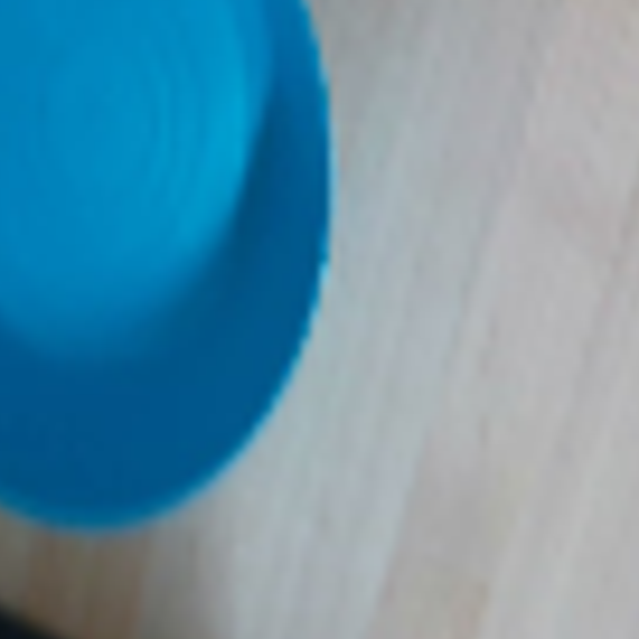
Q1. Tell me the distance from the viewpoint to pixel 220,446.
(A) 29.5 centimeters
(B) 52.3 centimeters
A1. (A) 29.5 centimeters

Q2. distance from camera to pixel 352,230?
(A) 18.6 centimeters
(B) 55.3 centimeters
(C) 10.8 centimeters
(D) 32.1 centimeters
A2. (D) 32.1 centimeters

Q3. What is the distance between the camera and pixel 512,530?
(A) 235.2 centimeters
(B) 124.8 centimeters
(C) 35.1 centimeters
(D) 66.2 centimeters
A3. (C) 35.1 centimeters

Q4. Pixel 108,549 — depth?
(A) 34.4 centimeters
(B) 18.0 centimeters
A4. (A) 34.4 centimeters

